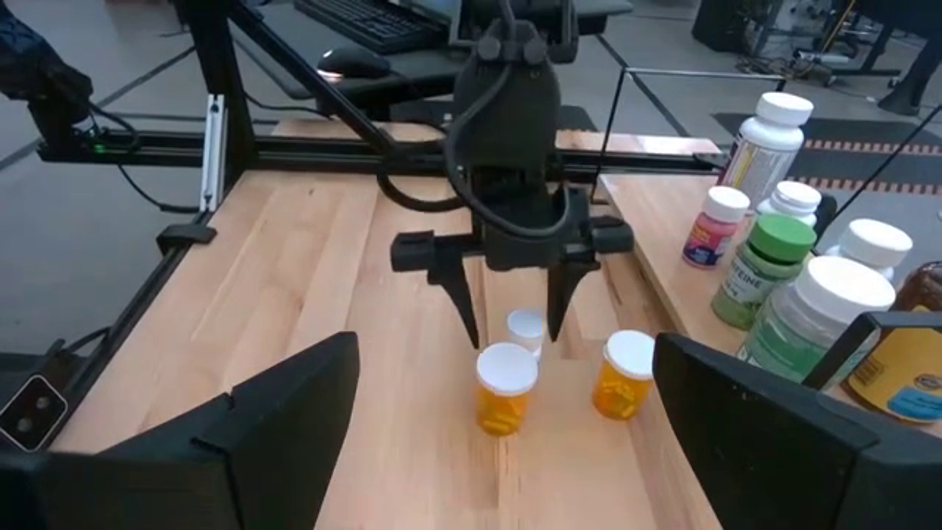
- If crop_x is updated from the pink bottle at (727, 200)'s center x to the small white bottle at (875, 243)'s center x, does the crop move toward the left or right? Return JSON.
- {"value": "right"}
- Suppose a tracker confused the two and placed the small white bottle at (875, 243) at the pink bottle at (727, 200)'s location. In the image, is its error toward the right or left? Return JSON.
- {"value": "left"}
